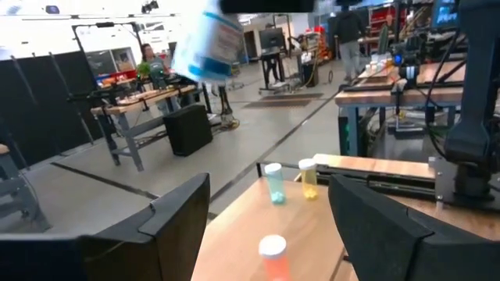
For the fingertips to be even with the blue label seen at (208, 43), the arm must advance 122 millimetres.
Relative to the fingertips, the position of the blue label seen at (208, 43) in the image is higher.
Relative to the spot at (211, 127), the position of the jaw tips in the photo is lower.
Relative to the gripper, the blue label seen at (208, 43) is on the left.
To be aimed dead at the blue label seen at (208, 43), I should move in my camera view up.
